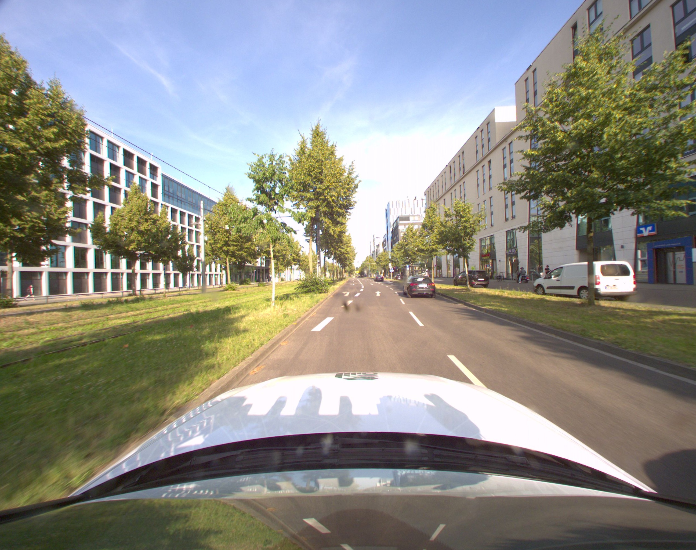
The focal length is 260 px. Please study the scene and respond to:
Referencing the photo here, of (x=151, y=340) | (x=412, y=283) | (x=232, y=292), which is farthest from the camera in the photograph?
(x=232, y=292)

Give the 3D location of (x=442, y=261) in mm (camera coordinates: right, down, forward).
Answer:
(21932, -2963, 63871)

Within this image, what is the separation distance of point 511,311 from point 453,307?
3135 mm

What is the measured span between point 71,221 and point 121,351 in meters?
26.5

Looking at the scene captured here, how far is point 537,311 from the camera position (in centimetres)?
941

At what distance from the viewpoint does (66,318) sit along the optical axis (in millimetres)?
11197

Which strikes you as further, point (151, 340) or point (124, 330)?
point (124, 330)

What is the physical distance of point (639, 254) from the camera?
66.3 feet

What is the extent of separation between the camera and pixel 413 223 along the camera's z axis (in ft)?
127

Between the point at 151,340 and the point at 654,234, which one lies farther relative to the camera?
the point at 654,234

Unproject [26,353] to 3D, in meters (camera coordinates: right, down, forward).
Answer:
(-6.91, 1.68, 5.52)

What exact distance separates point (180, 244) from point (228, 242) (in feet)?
26.7

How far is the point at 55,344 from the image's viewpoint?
621cm

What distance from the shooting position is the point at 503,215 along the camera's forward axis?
37.7 metres

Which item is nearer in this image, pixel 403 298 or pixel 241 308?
pixel 241 308

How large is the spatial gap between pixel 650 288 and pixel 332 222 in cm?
2067

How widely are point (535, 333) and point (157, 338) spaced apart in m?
9.35

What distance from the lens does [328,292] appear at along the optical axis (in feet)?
68.1

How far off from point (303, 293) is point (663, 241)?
84.3ft

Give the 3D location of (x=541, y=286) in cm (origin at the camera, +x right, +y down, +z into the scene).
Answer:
(1049, 72, 1447)

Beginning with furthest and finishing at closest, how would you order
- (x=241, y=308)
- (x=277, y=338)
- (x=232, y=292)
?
(x=232, y=292) → (x=241, y=308) → (x=277, y=338)

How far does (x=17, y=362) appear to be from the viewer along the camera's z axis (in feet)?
15.8

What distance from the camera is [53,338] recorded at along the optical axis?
6988mm
